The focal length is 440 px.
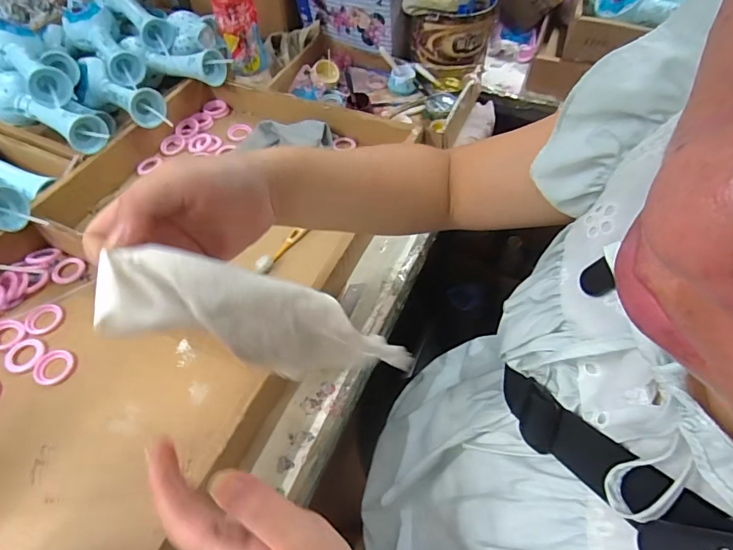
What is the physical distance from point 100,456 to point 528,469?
1.189ft

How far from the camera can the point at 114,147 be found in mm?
577

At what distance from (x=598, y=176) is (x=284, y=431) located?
329mm

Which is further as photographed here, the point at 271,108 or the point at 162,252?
the point at 271,108

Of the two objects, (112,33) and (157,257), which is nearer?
(157,257)

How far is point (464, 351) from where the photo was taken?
529 mm

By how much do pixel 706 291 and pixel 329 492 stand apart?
0.597m

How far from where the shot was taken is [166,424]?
408 mm

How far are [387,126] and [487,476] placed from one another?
46.7cm

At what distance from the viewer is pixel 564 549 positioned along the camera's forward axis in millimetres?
239

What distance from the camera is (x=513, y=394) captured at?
0.320 metres

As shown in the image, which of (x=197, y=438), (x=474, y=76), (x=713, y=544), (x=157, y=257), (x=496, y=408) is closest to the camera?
(x=713, y=544)

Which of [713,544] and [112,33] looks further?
[112,33]

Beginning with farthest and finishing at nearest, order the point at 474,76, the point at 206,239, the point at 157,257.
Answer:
the point at 474,76, the point at 206,239, the point at 157,257

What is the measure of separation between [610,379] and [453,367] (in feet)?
0.944

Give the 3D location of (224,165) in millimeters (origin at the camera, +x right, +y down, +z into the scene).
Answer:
(-83, -63, 253)

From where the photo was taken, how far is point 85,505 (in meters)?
0.369

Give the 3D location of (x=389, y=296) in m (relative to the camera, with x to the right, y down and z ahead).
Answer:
(0.025, 0.024, 0.502)

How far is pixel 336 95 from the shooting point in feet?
2.344

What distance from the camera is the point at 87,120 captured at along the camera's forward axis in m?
0.549

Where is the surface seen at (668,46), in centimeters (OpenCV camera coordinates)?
(15.3, -11.6, 22.7)

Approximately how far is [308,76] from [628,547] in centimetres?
71.2

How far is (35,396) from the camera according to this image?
1.384 feet
